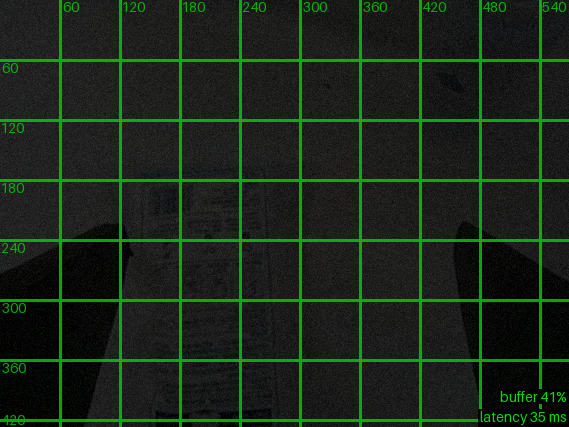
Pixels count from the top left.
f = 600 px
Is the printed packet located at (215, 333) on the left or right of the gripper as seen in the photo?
Left

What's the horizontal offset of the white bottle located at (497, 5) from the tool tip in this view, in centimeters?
Right by 5.3 cm

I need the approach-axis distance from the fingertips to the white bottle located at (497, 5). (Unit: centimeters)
Around 5.0 cm

